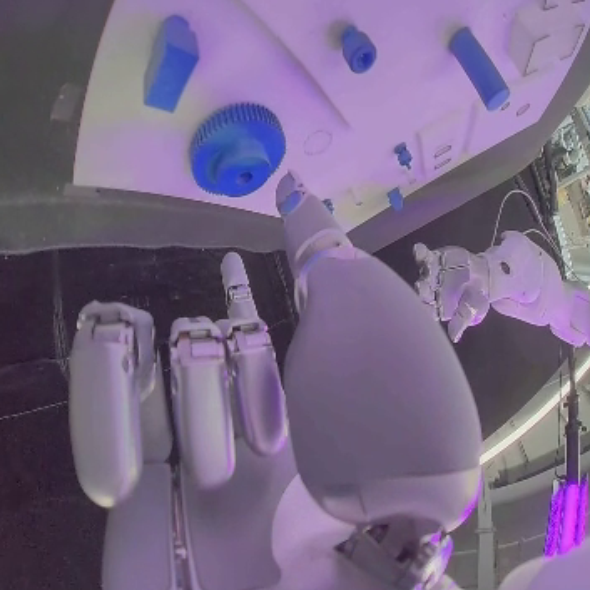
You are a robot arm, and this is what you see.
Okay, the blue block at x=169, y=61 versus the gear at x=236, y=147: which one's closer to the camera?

It's the blue block.

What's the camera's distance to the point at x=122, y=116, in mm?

76 mm.

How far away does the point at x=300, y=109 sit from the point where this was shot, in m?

Roughly 0.121 m.

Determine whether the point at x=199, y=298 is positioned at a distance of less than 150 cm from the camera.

yes

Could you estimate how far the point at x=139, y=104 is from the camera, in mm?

About 77 mm.

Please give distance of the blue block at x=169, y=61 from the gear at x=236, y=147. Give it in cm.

My estimate is 6.1 cm.

